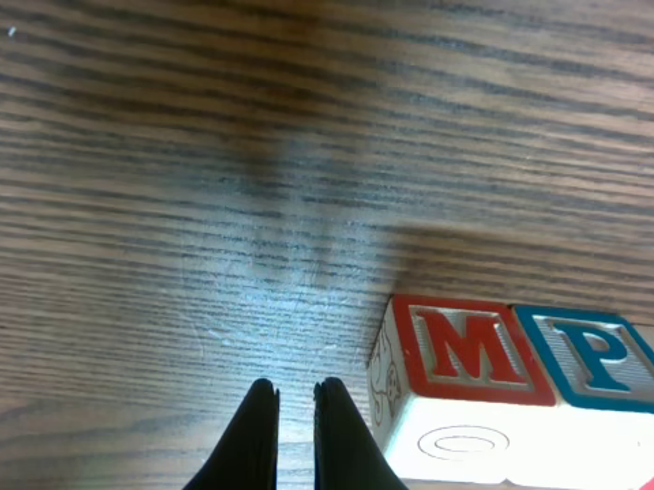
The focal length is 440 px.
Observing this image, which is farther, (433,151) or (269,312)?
(269,312)

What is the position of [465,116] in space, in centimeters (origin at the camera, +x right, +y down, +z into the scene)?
(2.6, -2.4, 8.6)

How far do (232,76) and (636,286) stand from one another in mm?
106

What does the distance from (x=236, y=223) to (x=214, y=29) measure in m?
0.040

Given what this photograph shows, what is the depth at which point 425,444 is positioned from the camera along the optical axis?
0.096 metres

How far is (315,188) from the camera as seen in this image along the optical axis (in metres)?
0.093

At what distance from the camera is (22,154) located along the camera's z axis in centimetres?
8.5

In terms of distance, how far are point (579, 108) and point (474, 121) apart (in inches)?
0.75

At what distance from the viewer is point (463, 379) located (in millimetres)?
93

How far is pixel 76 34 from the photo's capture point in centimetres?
7.3

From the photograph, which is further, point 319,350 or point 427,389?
point 319,350

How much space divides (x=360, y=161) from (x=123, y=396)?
0.103 meters

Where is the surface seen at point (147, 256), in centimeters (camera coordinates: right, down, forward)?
(-4.2, 0.3, 10.1)

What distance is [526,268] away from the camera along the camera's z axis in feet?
0.355

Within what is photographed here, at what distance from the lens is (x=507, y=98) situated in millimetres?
84

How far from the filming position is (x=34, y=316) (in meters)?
0.111

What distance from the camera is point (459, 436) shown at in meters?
0.095

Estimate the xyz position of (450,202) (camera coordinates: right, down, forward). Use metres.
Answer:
(0.026, -0.009, 0.096)

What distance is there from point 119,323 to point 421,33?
3.86 inches

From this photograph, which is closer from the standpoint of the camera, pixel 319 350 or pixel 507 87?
pixel 507 87

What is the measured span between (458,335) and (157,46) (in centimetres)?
8.6
